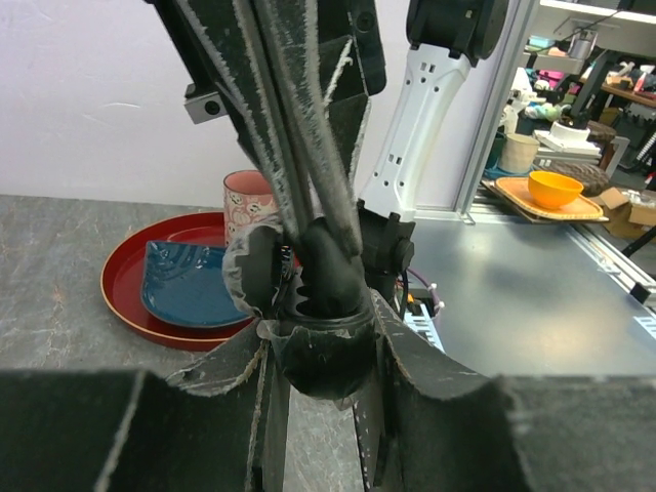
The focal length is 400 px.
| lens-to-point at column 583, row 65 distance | 87.9 centimetres |
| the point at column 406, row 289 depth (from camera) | 57.5 centimetres |
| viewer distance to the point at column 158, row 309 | 47.1 centimetres |
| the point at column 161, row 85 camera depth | 67.4 centimetres |
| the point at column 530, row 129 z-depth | 131.9 centimetres |
